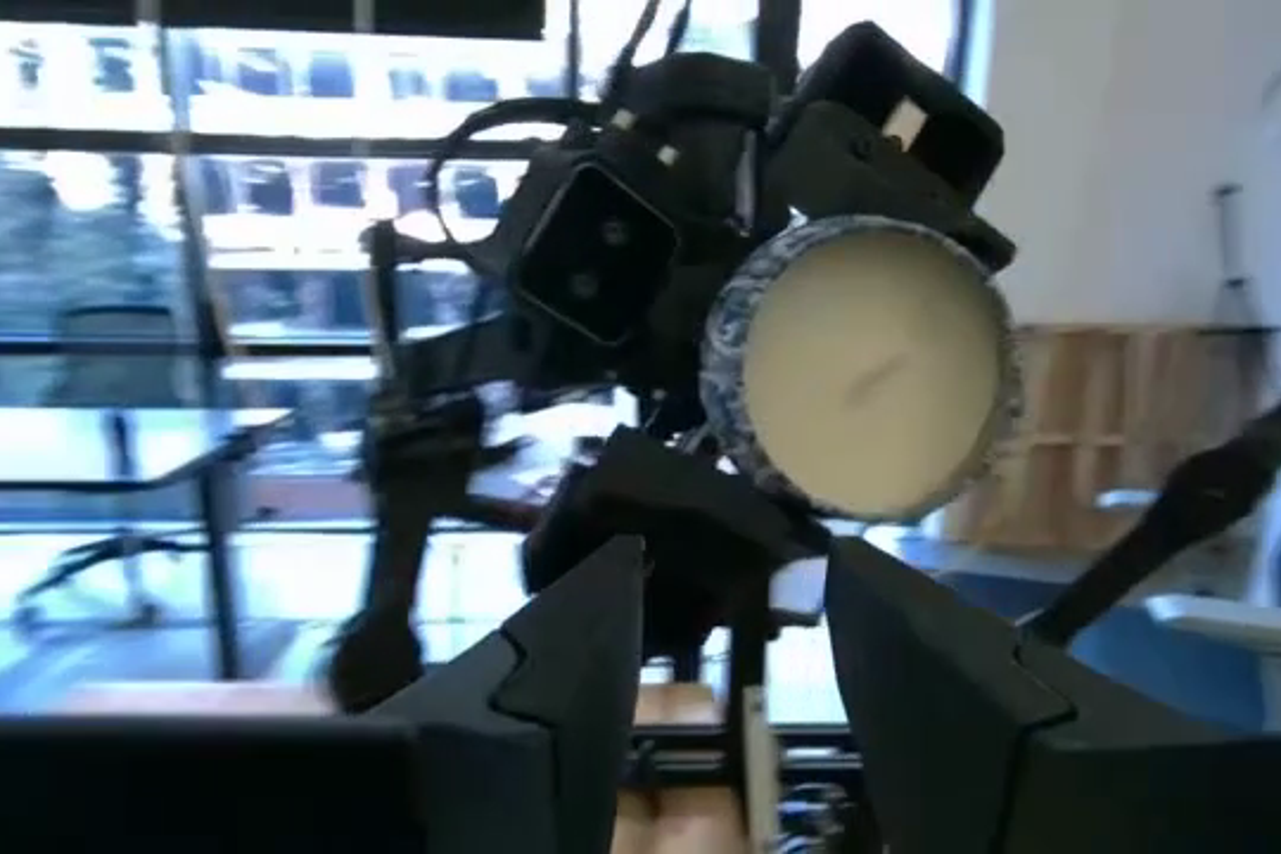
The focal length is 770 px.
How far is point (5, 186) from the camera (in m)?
3.100
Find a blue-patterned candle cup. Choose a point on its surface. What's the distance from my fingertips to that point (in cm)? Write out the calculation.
Where the fingertips would meet: at (733, 569), depth ≈ 11.0 cm
Blue-patterned candle cup: at (805, 238), depth ≈ 15.1 cm
Forward = object depth − fingertip depth = 15.1 − 11.0 = 4.1 cm
Right of the fingertips ≈ 1.8 cm
Down from the fingertips ≈ -5.8 cm
Straight-line distance = √(forward² + right² + down²) = √(4.1² + 1.8² + (-5.8)²) = 7.3 cm
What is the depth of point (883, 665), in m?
0.084
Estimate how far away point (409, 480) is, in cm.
54.9
